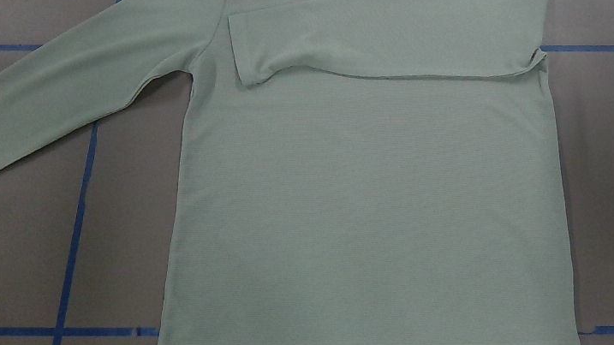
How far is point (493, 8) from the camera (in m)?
0.922
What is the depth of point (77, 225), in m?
0.797
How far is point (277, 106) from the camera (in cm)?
86.0
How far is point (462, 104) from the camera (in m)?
0.863
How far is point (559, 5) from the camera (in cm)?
93.0
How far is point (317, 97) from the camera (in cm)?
86.4
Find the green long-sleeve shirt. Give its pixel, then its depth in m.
(363, 156), 0.835 m
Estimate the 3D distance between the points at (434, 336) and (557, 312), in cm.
15.9
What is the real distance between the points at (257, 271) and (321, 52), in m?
0.318
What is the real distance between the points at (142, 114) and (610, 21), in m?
0.709
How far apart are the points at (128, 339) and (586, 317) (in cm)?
57.9
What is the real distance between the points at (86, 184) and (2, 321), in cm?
19.2
